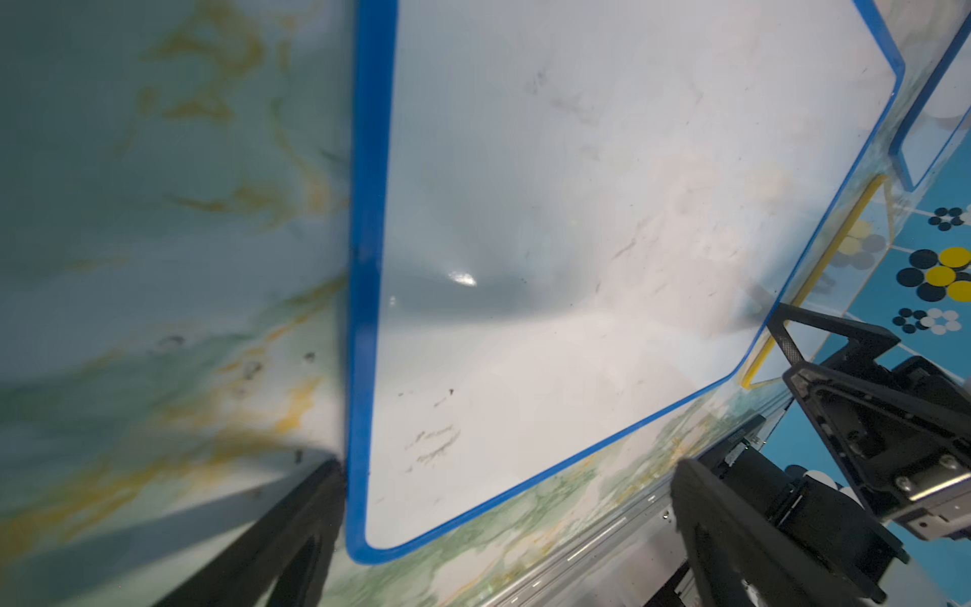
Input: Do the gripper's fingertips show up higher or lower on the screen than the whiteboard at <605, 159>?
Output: Lower.
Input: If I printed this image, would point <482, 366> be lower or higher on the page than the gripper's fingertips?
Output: Higher.
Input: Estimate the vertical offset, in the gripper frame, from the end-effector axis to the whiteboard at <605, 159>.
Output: 0.075m up.
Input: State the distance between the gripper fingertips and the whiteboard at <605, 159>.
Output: 0.092m.
